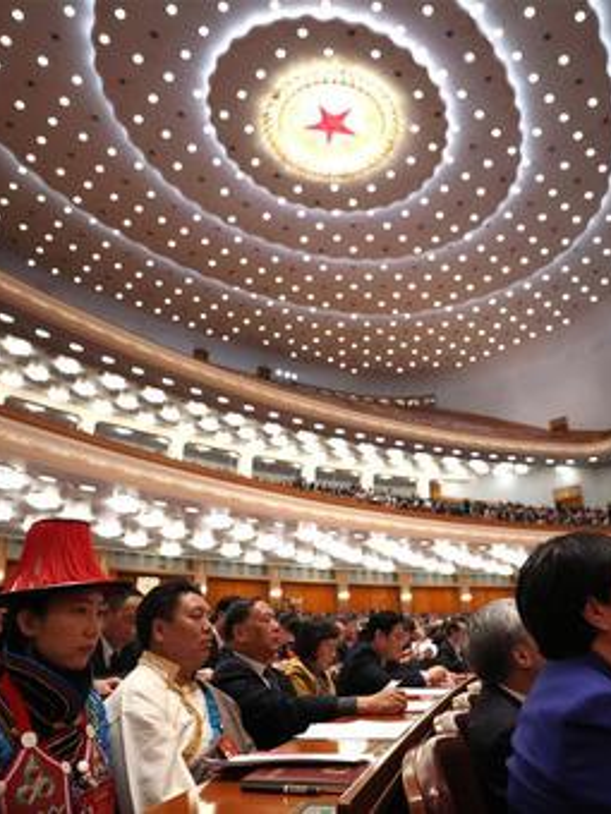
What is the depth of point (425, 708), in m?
3.057
